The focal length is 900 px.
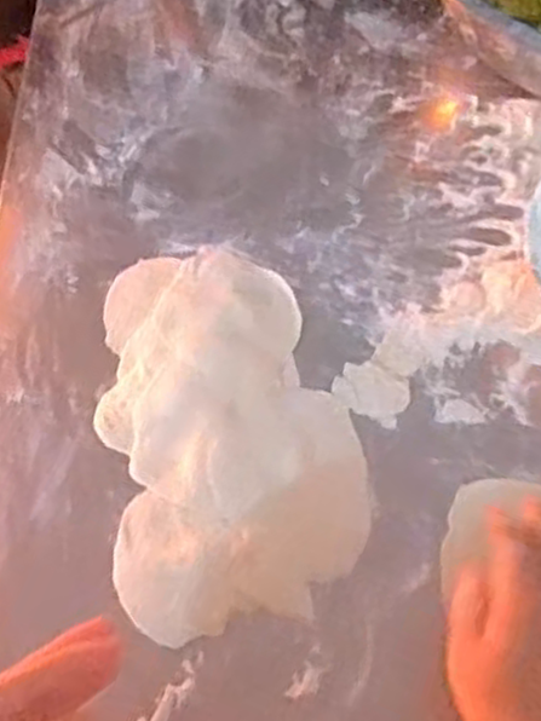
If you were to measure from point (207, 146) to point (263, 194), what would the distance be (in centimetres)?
7.0

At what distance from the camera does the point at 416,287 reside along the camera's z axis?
651mm

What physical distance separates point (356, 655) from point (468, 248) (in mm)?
303

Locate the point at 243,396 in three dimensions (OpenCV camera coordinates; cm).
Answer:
(-1.8, 2.3, 60.2)

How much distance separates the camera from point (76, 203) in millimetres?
713

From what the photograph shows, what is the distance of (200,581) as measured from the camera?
1.819ft

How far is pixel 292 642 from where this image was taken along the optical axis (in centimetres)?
54.0

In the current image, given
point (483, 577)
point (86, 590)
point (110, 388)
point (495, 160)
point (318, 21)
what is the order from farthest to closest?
point (318, 21), point (495, 160), point (110, 388), point (86, 590), point (483, 577)

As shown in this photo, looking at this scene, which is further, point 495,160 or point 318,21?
point 318,21

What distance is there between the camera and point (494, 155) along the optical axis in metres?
0.707

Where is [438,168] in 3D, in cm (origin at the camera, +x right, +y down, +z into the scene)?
(13.3, -15.2, 70.7)

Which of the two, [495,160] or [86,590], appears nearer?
[86,590]

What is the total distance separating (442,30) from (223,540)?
1.593 ft

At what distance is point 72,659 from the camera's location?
1.329 feet

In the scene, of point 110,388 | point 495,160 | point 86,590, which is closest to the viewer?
point 86,590

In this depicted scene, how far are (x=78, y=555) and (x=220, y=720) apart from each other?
0.134 metres

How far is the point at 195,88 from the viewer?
0.767 m

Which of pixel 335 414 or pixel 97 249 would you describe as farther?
pixel 97 249

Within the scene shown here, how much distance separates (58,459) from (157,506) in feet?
0.267

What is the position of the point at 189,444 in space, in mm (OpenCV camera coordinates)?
(-53, 54, 588)

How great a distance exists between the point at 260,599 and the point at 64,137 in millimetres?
425

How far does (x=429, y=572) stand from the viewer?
0.551 m

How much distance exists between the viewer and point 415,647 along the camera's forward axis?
53.2 cm
